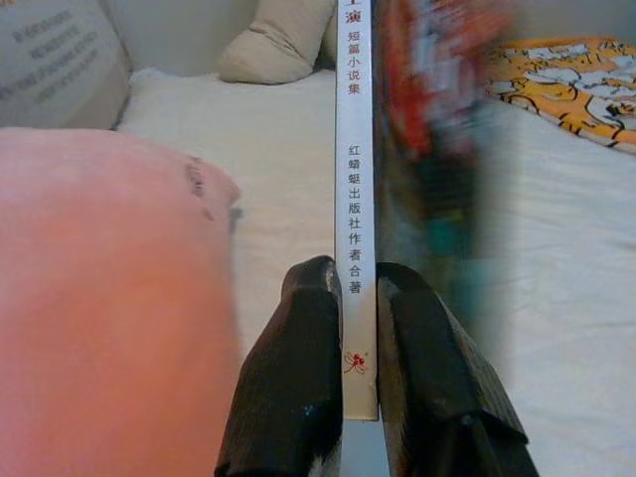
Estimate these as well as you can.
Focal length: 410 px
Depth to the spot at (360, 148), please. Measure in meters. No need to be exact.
0.10 m
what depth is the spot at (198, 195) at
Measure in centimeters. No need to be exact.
32 cm
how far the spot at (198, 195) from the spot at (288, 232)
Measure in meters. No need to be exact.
0.14 m
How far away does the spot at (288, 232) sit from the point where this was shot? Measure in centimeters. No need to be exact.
44 cm
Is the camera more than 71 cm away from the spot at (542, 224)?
Nope
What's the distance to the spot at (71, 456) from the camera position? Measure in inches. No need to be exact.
6 in
